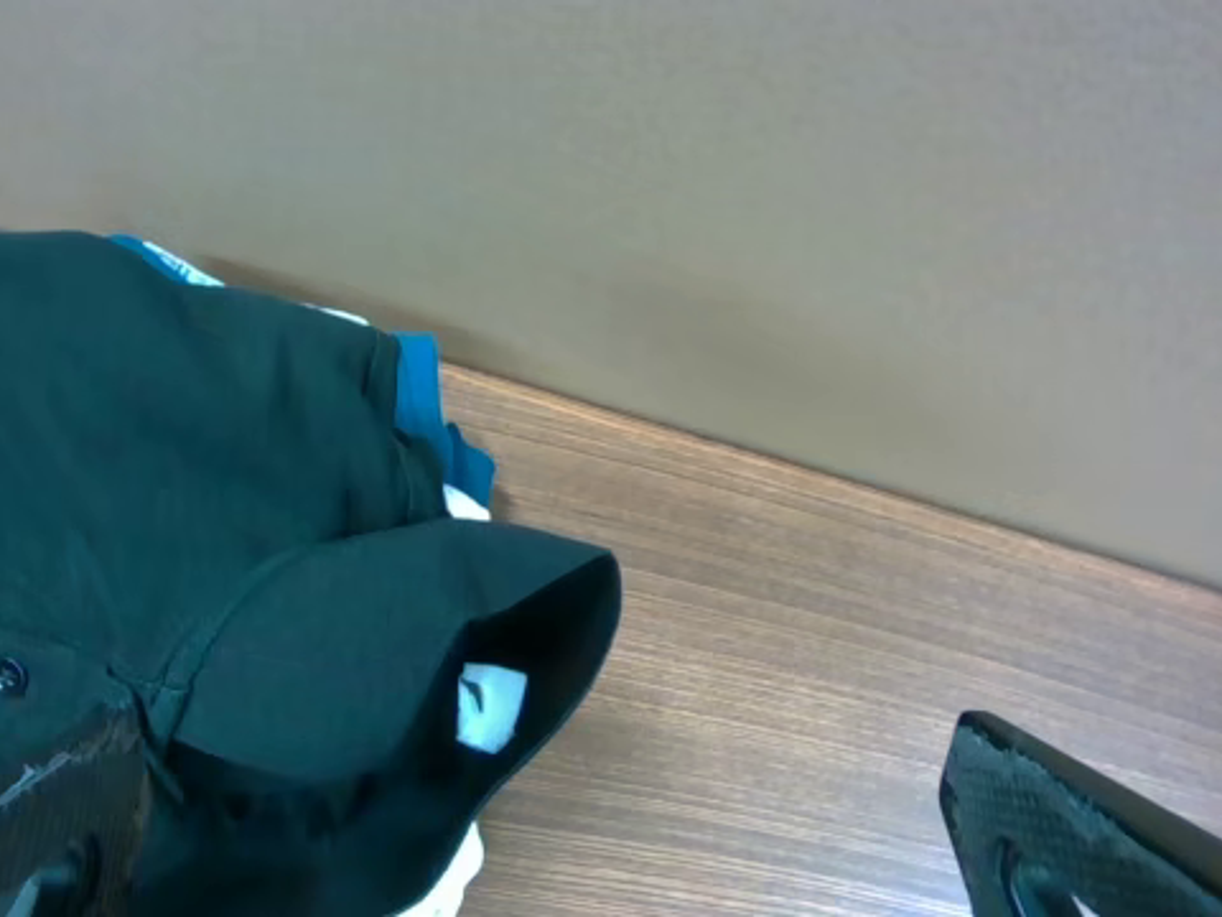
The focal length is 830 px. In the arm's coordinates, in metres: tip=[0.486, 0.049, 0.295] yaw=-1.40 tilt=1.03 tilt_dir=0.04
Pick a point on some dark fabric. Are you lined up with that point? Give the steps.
Dark fabric: pixel (161, 531)
Spot straight below the gripper: (410, 891)
Error right in the picture: about -0.081 m
Error up in the picture: about 0.081 m
Picture right, in the arm's axes = (cos(yaw), sin(yaw)) = (cos(-1.40), sin(-1.40)) = (0.170, -0.985)
Picture up, in the arm's axes = (-sin(yaw), cos(yaw)) = (0.985, 0.170)
Move = error right * picture right + error up * picture up = -0.081 * (0.170, -0.985) + 0.081 * (0.985, 0.170) = (0.066, 0.094) m
Target = tip + move = (0.486, 0.049) + (0.066, 0.094) = (0.552, 0.143) m
Length of the move = sqrt(0.066^2 + 0.094^2) = 0.115 m
Lined up (within 0.02 m)? 0.115 >= 0.02, so no
